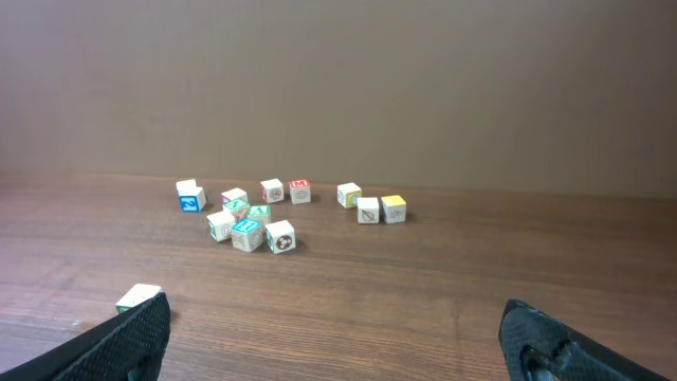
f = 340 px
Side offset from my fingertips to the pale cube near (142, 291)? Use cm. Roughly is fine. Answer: left: 19
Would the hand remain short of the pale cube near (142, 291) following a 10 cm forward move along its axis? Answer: Yes.
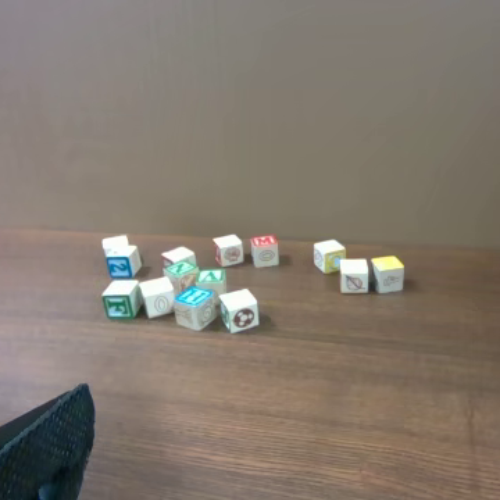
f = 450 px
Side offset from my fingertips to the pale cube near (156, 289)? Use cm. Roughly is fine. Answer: left: 16
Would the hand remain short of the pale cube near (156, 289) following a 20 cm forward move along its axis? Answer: Yes.
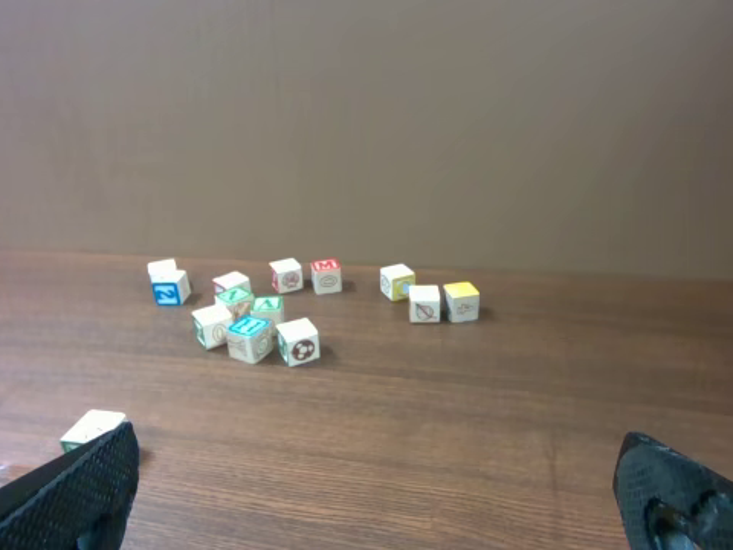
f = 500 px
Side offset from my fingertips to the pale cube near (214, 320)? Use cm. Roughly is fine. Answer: left: 16
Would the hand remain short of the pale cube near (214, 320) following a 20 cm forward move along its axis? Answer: Yes.
